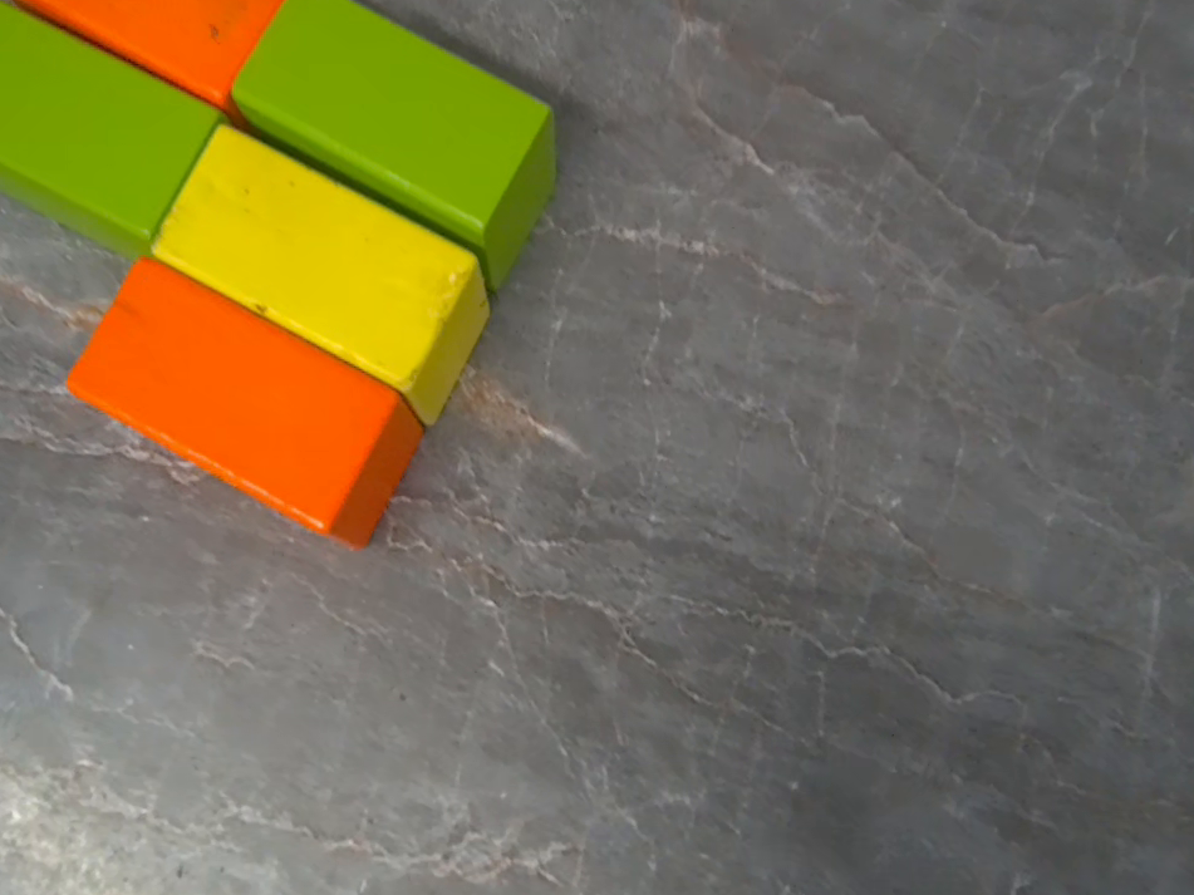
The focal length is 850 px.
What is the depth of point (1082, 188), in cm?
20.3
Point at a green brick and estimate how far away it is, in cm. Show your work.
Position in the image: (353, 93)
Edge pixels: (364, 188), (449, 54)
Span in pixels = sqrt((449 - 364)^2 + (188 - 54)^2) = 159 px
Physical span ≈ 3.2 cm
Depth = focal length * physical span / span in pixels = 850 * 3.2 / 159 = 17.1 cm
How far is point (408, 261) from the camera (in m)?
0.17
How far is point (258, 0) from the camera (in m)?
0.18
